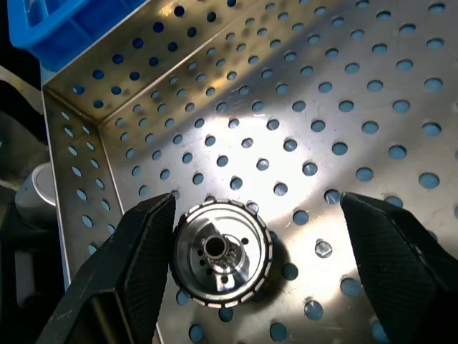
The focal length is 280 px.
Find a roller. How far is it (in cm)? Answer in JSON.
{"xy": [221, 260], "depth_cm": 9.1}
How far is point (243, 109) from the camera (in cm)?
15.5
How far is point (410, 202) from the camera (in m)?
0.108
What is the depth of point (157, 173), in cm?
15.9
